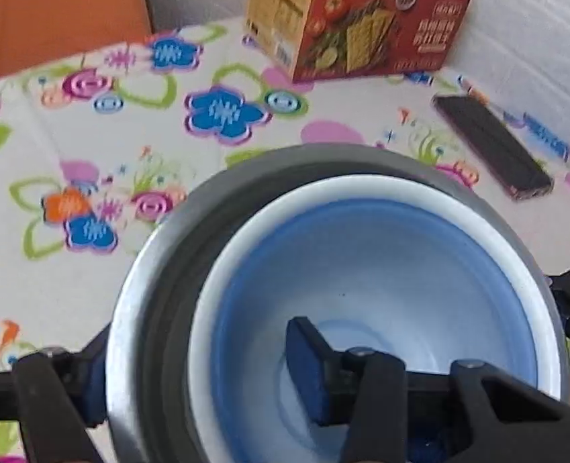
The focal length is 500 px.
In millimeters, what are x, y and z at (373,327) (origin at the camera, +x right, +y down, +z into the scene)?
(29, 31, 160)

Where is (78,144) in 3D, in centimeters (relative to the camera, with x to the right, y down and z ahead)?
(-16.7, -7.0, 37.6)

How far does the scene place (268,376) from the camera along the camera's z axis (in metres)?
0.143

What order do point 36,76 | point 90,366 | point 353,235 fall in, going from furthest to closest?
1. point 36,76
2. point 353,235
3. point 90,366

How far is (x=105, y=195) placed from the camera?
34.8cm

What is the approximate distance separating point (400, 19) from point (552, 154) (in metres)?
0.236

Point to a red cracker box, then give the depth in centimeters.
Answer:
(357,10), 45.6 centimeters

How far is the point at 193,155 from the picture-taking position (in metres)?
0.396

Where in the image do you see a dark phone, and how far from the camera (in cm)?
[490, 143], 49.6 cm

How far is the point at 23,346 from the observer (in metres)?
0.259

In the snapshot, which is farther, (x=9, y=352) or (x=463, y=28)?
(x=463, y=28)

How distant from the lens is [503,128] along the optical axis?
52.0 cm

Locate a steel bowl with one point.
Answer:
(142, 297)

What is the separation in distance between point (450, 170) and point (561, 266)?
5.59 inches

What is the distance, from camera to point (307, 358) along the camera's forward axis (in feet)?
0.382

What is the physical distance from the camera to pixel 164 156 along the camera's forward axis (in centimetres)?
38.7

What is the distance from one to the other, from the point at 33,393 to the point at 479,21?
2.038ft

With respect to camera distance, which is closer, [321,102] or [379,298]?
[379,298]

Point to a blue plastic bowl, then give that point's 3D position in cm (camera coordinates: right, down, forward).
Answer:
(386,278), at (3.2, 1.5, 15.6)

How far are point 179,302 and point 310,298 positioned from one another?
0.047 m

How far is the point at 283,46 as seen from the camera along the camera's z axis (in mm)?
487
